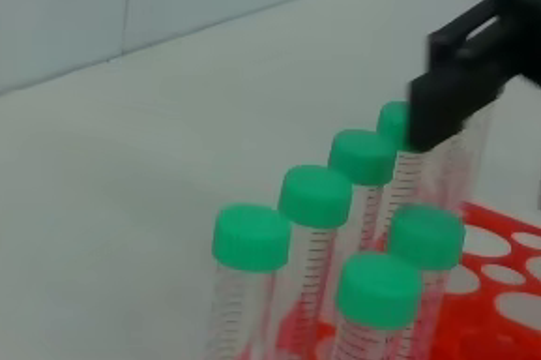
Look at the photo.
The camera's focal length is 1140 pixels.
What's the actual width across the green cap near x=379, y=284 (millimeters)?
20 millimeters.
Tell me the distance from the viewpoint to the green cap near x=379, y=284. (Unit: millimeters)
290 millimeters.
